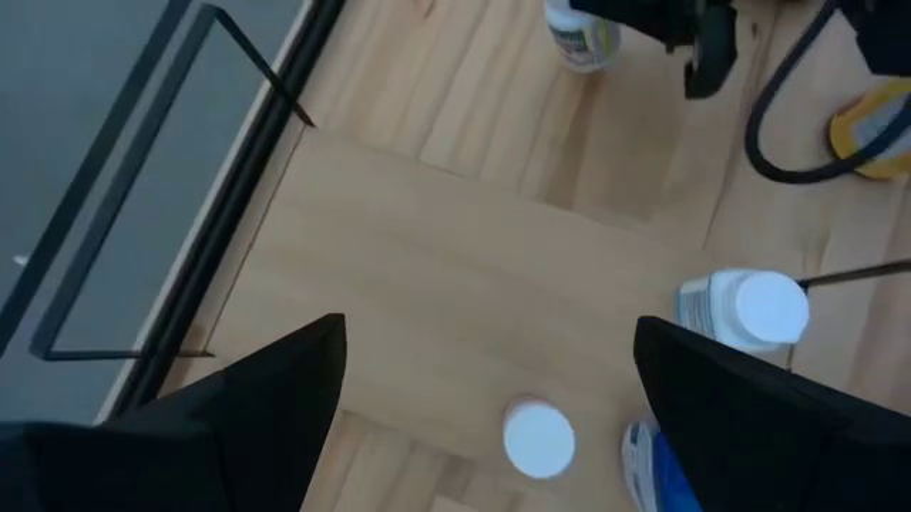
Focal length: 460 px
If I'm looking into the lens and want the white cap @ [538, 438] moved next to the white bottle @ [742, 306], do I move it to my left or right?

Left

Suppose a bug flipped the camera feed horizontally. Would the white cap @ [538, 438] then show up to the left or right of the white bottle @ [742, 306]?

Right

